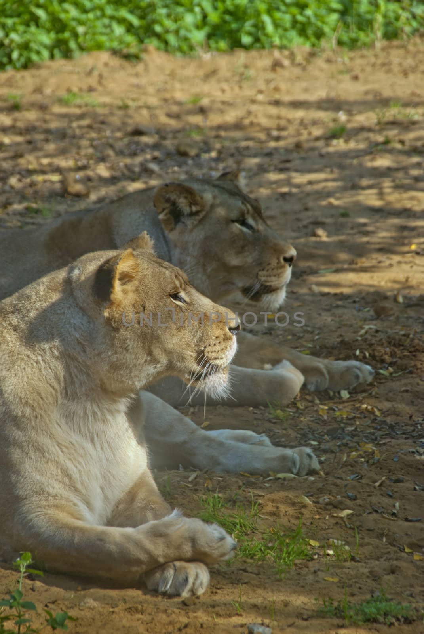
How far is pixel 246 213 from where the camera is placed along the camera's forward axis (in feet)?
35.2

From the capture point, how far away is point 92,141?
66.3 ft

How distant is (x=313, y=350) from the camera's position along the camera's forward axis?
11.7 meters

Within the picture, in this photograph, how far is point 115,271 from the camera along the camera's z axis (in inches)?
260

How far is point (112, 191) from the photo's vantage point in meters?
17.4

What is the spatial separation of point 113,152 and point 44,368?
43.1ft

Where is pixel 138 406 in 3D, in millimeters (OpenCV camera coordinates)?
(-352, 427, 7469)

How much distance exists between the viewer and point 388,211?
52.5 ft

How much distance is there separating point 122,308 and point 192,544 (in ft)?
3.74

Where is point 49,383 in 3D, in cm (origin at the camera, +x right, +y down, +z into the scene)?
(-70, 29, 673)

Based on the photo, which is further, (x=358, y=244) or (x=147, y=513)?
(x=358, y=244)

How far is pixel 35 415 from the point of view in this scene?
6.62 m

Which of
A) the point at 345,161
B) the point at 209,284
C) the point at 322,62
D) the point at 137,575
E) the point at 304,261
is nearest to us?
the point at 137,575

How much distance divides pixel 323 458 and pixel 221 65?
17178 mm

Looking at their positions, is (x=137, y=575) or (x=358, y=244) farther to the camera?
(x=358, y=244)

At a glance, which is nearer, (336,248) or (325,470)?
(325,470)

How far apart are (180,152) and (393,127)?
2730mm

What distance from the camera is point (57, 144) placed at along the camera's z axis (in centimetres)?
2009

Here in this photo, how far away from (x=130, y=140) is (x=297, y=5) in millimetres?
7103

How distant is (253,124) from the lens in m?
21.1

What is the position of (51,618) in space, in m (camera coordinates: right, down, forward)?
(-0.56, 1.04, 5.41)

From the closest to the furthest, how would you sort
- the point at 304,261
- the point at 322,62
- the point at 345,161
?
the point at 304,261 → the point at 345,161 → the point at 322,62

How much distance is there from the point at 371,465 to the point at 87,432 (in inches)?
83.2
